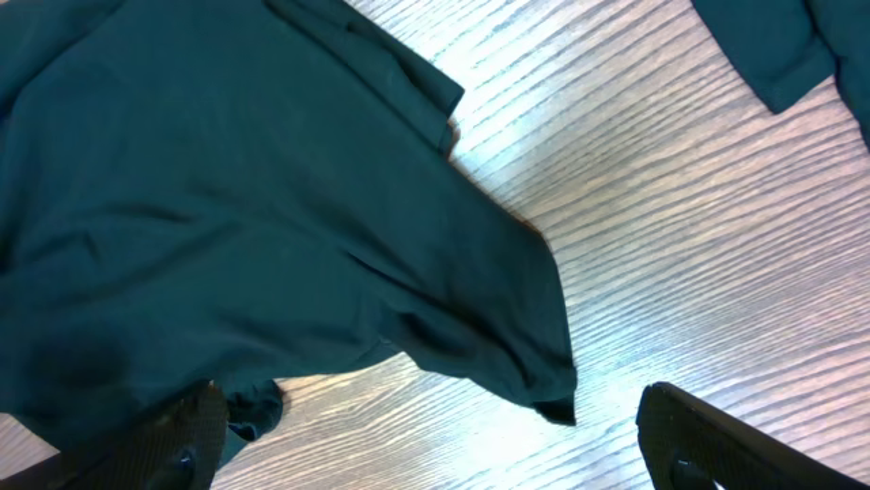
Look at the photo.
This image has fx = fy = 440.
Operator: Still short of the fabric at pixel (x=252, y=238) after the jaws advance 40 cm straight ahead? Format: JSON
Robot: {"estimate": false}
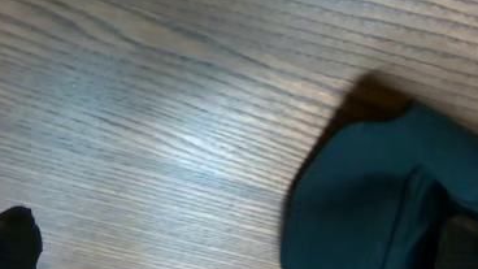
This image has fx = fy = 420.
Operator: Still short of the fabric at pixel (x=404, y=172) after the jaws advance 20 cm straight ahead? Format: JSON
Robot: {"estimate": false}
